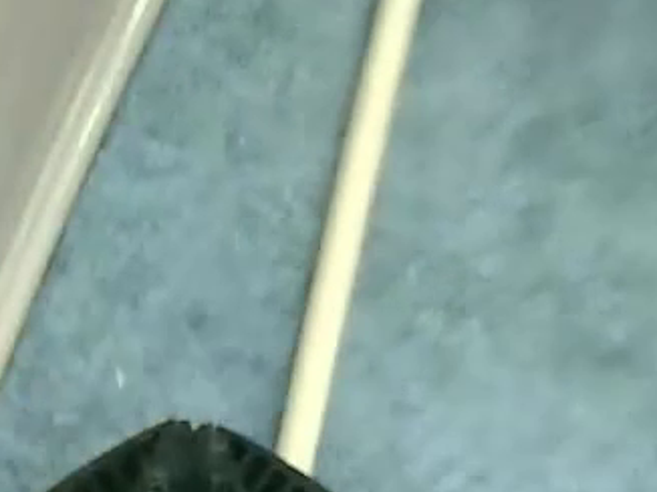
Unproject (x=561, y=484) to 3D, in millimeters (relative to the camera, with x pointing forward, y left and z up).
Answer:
(154, -39, -40)

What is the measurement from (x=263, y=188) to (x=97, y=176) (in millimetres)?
30

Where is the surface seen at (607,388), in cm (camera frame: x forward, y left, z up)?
(15.7, -4.7, -2.4)

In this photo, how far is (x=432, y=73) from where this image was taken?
0.551ft

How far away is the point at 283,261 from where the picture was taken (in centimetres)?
16.1

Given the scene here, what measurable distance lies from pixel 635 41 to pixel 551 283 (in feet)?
0.153

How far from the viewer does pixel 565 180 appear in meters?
0.164

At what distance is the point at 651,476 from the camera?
154mm

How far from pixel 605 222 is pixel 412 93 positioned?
4.1 centimetres

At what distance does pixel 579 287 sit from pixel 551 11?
50mm

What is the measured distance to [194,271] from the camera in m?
0.160

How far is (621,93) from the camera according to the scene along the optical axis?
167 mm

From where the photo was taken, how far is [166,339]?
0.517 ft

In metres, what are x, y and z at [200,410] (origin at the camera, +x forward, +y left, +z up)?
(0.155, 0.022, -0.028)

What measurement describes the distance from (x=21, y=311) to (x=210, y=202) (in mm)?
39

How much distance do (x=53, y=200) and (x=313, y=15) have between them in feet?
0.192

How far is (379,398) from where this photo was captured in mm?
156

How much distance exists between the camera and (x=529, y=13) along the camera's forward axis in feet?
0.557
